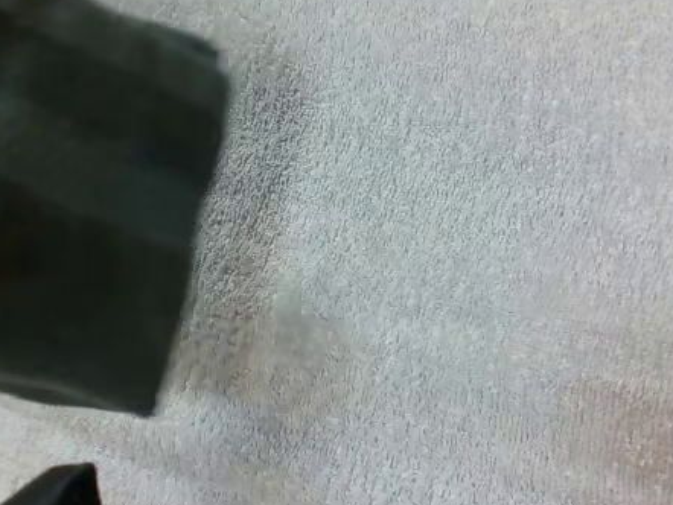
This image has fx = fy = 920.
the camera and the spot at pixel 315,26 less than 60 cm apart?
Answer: Yes.
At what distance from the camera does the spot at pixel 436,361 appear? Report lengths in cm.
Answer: Approximately 37.3 cm.
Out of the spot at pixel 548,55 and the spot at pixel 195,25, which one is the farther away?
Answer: The spot at pixel 195,25 is further.
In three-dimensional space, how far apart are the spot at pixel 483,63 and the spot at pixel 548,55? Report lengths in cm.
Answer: I get 2.8 cm.
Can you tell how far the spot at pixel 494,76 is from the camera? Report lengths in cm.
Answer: The camera is 39.7 cm from the spot at pixel 494,76.
